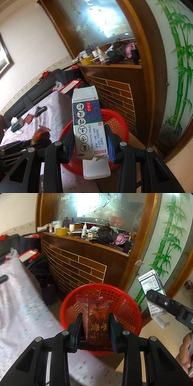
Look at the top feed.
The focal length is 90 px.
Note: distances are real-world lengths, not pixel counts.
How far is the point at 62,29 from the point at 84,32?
580 mm

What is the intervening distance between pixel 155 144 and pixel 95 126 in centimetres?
88.6

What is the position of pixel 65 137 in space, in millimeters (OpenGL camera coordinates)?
(-33, -43, -84)

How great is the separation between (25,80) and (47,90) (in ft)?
2.050

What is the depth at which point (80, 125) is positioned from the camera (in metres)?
0.098

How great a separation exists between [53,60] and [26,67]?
23.53 inches

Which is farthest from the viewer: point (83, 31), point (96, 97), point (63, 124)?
point (83, 31)

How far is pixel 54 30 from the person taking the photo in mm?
1349

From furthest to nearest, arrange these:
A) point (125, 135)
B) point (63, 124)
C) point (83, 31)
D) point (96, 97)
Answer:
1. point (83, 31)
2. point (63, 124)
3. point (125, 135)
4. point (96, 97)

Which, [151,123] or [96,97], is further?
[151,123]

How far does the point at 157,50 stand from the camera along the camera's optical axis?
259mm

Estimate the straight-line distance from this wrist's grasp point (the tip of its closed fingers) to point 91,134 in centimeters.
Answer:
3.4

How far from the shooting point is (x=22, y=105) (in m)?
1.352

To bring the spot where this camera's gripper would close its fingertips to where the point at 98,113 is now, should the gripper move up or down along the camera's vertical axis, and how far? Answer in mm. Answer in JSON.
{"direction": "up", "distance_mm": 25}

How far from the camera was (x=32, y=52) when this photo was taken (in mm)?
1332

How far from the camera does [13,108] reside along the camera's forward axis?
1310 mm

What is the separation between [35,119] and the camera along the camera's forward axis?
1.676ft

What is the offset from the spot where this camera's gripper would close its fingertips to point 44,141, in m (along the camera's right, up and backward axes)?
(-0.086, -0.037, -0.005)

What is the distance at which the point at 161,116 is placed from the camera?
47.2 cm

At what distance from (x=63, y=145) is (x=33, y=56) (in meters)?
1.979

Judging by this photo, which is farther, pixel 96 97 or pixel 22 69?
pixel 22 69

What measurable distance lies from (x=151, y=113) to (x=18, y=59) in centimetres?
219.9

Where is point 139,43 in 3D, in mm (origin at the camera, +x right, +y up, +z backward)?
(149, 184, -249)

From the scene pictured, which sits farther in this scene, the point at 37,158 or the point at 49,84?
the point at 49,84

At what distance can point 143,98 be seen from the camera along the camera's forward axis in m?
0.419

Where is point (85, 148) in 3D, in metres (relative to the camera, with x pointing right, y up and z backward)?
(-0.011, -0.055, -0.085)

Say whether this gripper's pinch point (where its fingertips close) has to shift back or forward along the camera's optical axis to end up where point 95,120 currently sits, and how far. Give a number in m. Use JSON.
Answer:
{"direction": "back", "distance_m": 0.025}
